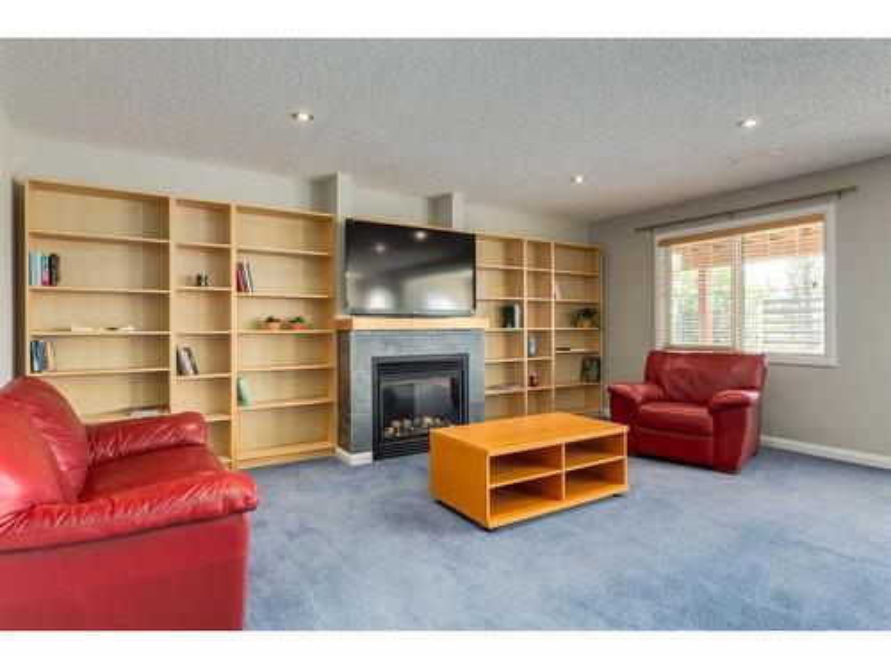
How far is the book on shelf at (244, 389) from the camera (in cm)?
396.1
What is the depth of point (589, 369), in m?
6.070
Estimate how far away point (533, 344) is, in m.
5.686
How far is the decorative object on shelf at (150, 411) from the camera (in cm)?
364.9
